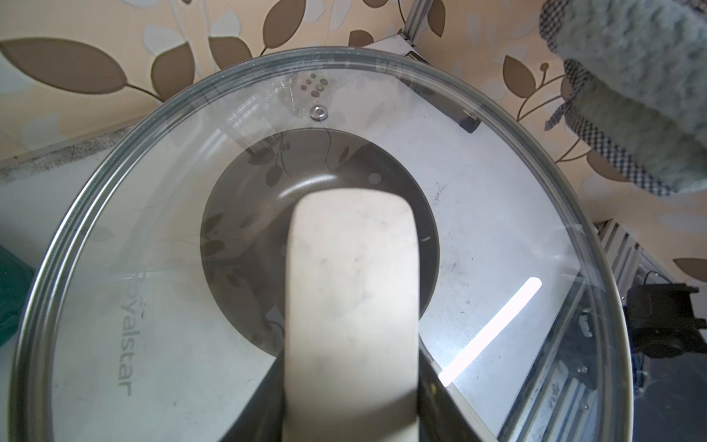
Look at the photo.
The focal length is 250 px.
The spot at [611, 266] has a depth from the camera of 0.547 m.
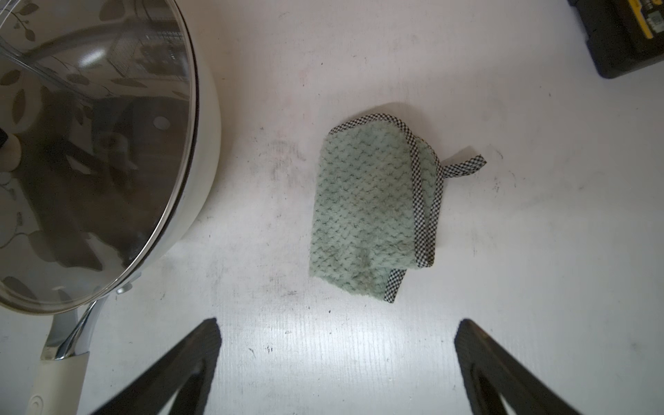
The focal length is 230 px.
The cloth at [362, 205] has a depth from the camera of 0.210 m.
